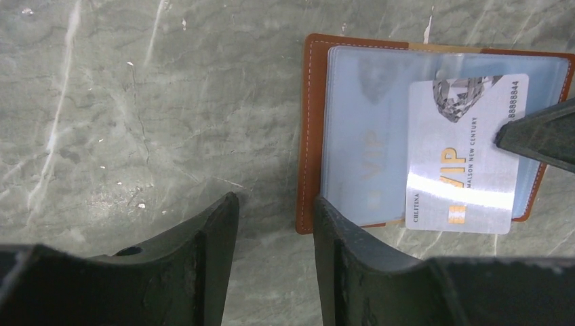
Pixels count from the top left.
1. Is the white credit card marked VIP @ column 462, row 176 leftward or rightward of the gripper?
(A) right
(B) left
(A) right
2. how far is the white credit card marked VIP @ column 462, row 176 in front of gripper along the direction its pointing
1.9 cm
